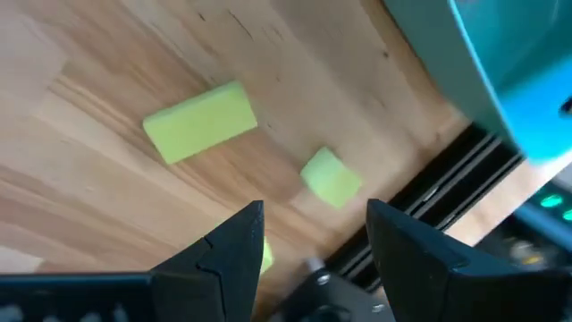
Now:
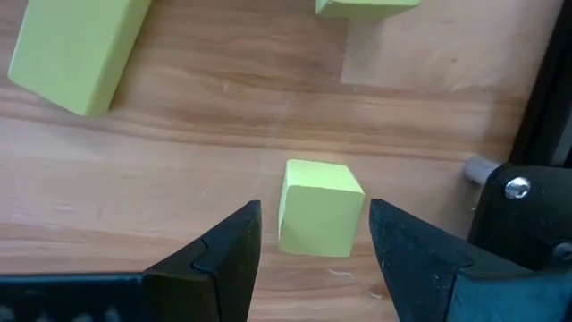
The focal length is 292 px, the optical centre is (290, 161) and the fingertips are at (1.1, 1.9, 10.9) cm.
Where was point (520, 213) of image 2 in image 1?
[318, 292]
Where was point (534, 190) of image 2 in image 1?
[328, 284]
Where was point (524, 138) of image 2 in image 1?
[336, 256]
